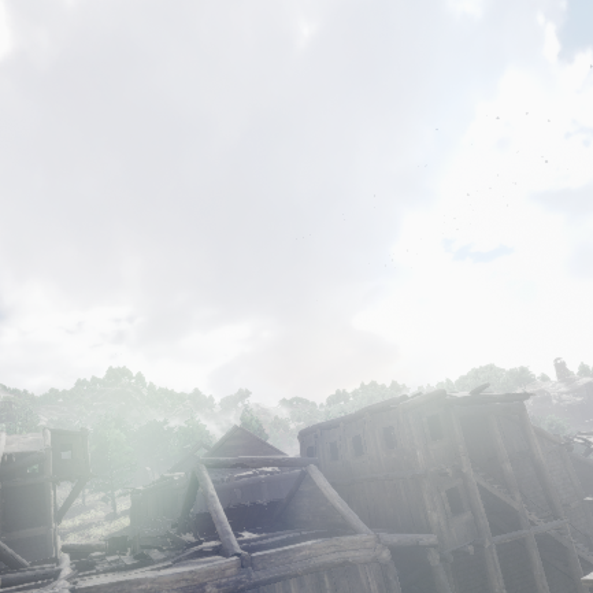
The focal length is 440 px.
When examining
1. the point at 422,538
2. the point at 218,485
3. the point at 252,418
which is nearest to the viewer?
the point at 422,538

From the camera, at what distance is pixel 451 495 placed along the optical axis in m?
17.3

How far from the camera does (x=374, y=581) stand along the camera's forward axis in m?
12.8

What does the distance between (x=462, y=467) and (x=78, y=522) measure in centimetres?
3869

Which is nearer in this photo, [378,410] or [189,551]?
[189,551]

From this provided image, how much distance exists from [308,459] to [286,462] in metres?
1.03

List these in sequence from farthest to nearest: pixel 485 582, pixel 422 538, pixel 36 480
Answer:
pixel 36 480 > pixel 485 582 > pixel 422 538

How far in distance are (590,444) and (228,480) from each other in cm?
2227

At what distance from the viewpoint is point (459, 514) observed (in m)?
15.9

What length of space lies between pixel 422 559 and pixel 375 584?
2.46 metres

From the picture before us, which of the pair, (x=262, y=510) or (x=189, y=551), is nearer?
(x=189, y=551)

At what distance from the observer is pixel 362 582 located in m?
12.7

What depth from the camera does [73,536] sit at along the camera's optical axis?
111 ft

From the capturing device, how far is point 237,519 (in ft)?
64.1

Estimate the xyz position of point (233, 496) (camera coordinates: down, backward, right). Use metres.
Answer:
(14.51, -29.31, -4.49)

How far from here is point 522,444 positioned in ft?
72.3

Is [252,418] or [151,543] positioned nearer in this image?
[151,543]

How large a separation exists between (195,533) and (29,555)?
1582 centimetres

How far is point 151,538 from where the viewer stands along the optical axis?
13635 millimetres

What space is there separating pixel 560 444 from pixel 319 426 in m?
12.9

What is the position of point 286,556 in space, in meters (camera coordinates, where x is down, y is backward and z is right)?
(7.88, -12.12, -0.29)

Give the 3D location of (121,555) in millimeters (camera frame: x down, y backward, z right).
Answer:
(8965, -13668, -5994)

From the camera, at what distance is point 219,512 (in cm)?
1378
